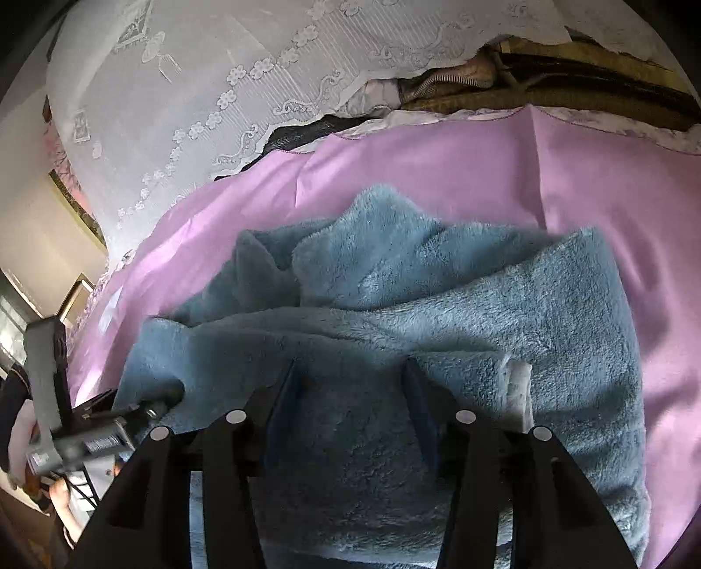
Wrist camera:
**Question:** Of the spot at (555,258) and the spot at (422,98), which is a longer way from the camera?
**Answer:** The spot at (422,98)

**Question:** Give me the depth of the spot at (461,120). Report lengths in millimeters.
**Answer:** 208mm

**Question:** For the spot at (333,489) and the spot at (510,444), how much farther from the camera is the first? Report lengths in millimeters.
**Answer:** 23mm

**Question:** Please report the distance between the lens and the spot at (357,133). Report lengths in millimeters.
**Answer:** 310mm

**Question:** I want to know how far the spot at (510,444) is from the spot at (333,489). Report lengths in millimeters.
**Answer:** 68mm

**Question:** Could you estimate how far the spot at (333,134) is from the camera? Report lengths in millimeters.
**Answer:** 293mm

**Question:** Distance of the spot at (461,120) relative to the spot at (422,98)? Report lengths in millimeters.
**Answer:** 195mm

